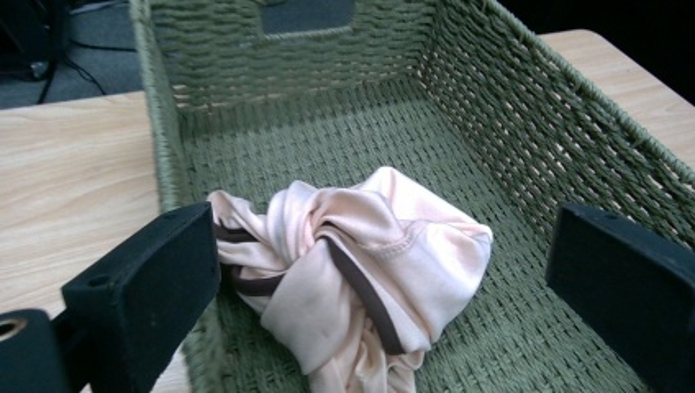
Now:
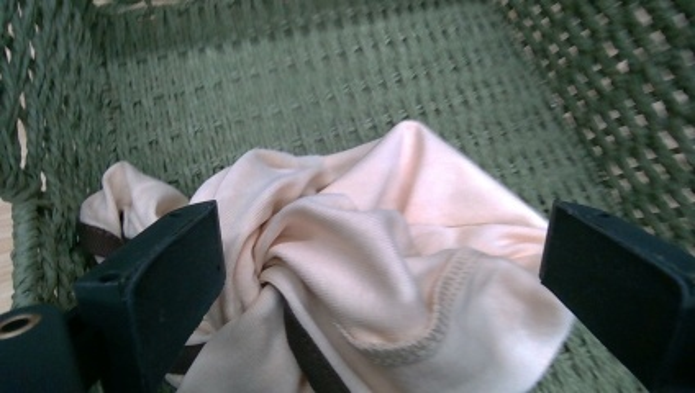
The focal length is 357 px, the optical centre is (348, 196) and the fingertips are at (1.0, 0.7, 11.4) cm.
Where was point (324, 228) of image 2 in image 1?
[350, 202]
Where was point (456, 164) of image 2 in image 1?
[418, 190]
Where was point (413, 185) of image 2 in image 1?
[393, 200]
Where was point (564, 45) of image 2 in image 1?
[475, 122]
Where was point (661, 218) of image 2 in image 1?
[545, 219]
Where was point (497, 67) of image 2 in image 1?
[438, 138]
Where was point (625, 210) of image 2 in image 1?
[527, 218]
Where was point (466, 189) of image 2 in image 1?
[425, 204]
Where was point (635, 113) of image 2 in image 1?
[517, 157]
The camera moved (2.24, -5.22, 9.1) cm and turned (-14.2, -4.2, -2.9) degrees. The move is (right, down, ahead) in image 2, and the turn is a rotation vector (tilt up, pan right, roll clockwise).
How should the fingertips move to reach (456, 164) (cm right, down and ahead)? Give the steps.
Same point in image 1: (418, 190)
Lens distortion: small
Without the rotation = (418, 190) rotated by (14.2, 4.2, 2.9) degrees = (451, 103)
Shift in y = 103 - 164 = -61 px
Pixels from centre = 103 - 196 = -93 px
Depth = (focal length · move down - pixels from centre · move ahead) / shift = (357 · (-5.22) - (-93) · 9.1) / (-61) = (-1863.54 - (-846.3)) / (-61) = -1017.24 / (-61) = 16.7 cm
Right of the camera = (x - centre x) · depth / focal length = (456 - 348) · 16.7 / 357 = 5.1 cm
Down from the camera = (y - centre y) · depth / focal length = (164 - 196) · 16.7 / 357 = -1.5 cm
Offset = (right, down, depth) - fingertips = (5.1, -1.5, 16.7) - (1.0, 0.7, 11.4) = (4.1, -2.2, 5.3) cm
Is that point where the fingertips would close? no
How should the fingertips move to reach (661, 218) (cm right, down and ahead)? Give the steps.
Same point in image 1: (545, 219)
Lens distortion: small
Without the rotation = (545, 219) rotated by (14.2, 4.2, 2.9) degrees = (584, 140)
Shift in y = 140 - 218 = -78 px
Pixels from centre = 140 - 196 = -56 px
Depth = (focal length · move down - pixels from centre · move ahead) / shift = (357 · (-5.22) - (-56) · 9.1) / (-78) = (-1863.54 - (-509.6)) / (-78) = -1353.94 / (-78) = 17.4 cm
Right of the camera ≈ 15.5 cm
Down from the camera ≈ 1.1 cm
Offset = (right, down, depth) - fingertips = (15.5, 1.1, 17.4) - (1.0, 0.7, 11.4) = (14.5, 0.4, 6.0) cm
Is that point where the fingertips would close? no
